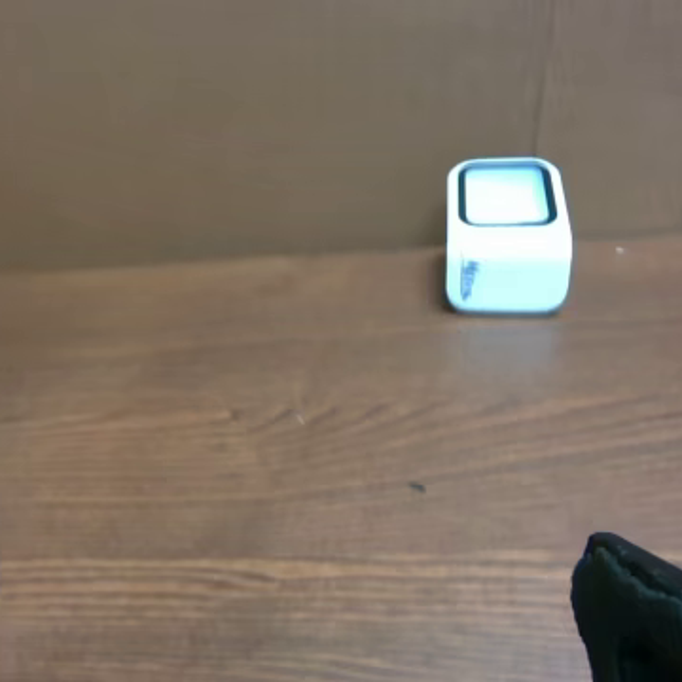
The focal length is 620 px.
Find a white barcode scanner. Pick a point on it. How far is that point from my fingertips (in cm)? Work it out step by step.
Where the fingertips would meet: at (271, 561), depth: about 9.5 cm
White barcode scanner: at (508, 216), depth: about 47.4 cm
Forward = object depth - fingertip depth = 47.4 - 9.5 = 37.9 cm
Right of the fingertips: about 18.0 cm
Down from the fingertips: about -13.1 cm
Straight-line distance = sqrt(forward^2 + right^2 + down^2) = sqrt(37.9^2 + 18.0^2 + (-13.1)^2) = 44.0 cm
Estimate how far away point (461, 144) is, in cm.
56.7
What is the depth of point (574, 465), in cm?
33.6
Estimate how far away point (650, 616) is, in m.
0.077
